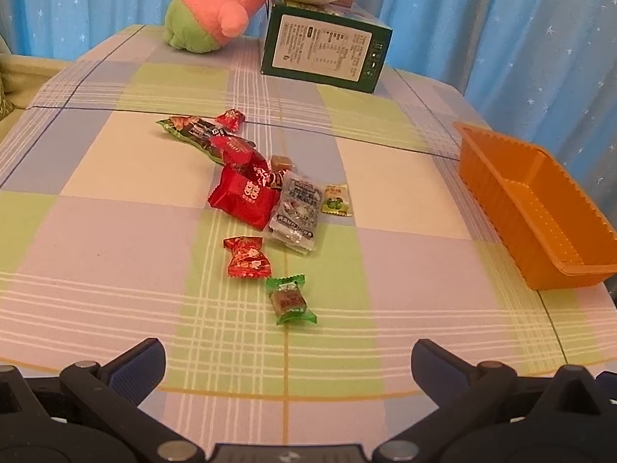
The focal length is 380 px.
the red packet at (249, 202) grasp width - 3.6 cm.
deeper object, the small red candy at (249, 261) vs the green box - The green box.
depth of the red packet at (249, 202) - 33.0 cm.
